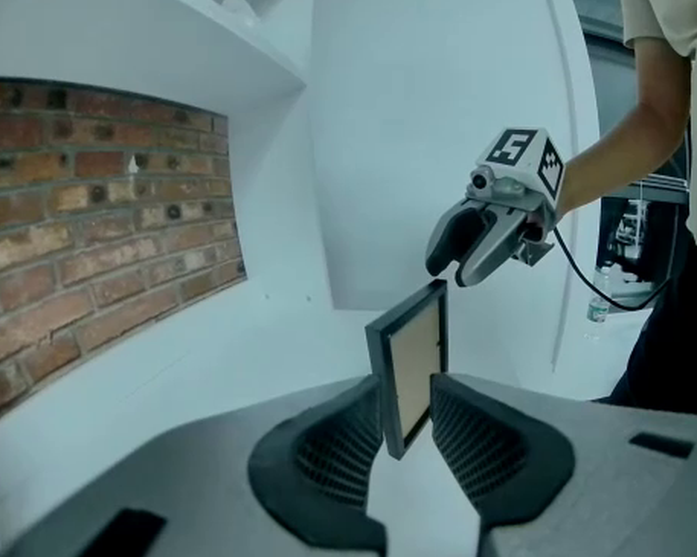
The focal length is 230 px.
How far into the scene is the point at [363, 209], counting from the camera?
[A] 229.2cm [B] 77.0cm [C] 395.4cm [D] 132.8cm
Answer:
[B]
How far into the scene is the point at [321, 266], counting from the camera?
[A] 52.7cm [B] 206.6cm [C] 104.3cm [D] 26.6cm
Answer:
[A]
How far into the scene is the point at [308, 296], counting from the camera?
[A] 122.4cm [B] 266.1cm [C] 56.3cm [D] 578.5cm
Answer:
[C]
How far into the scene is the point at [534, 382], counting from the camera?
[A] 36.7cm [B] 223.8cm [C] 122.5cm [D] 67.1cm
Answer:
[D]
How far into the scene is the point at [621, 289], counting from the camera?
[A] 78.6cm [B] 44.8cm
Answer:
[A]
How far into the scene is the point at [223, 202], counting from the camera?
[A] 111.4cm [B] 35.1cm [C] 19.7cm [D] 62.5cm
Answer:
[D]
